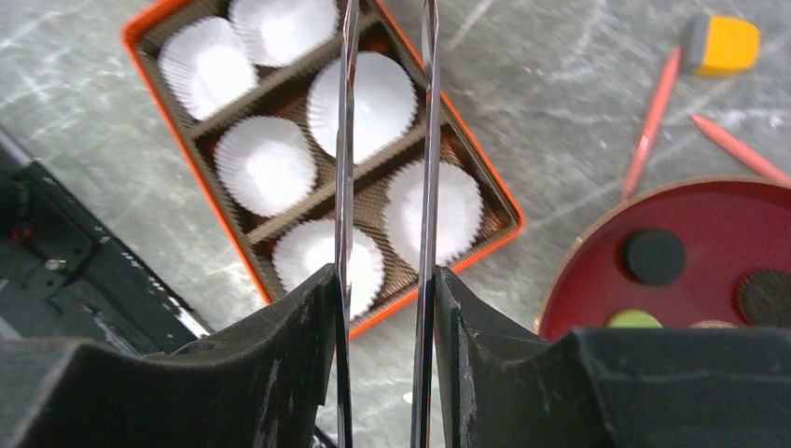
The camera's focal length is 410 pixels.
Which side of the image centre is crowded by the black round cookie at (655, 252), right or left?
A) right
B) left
A
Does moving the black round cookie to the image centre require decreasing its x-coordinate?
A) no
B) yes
B
